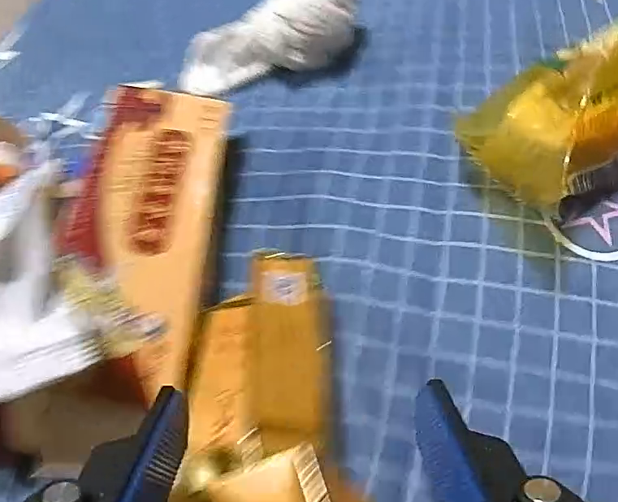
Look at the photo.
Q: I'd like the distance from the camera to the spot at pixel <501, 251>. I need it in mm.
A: 146 mm
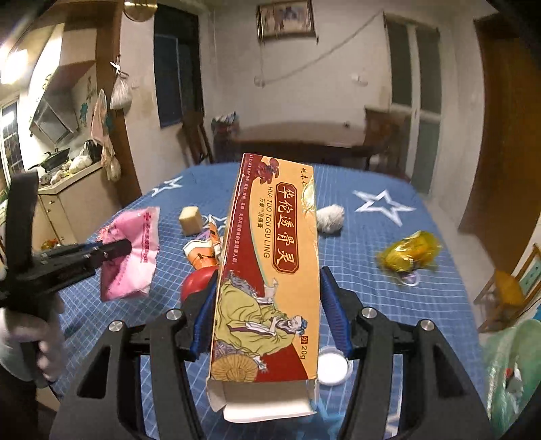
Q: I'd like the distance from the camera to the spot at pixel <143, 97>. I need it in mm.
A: 1150 mm
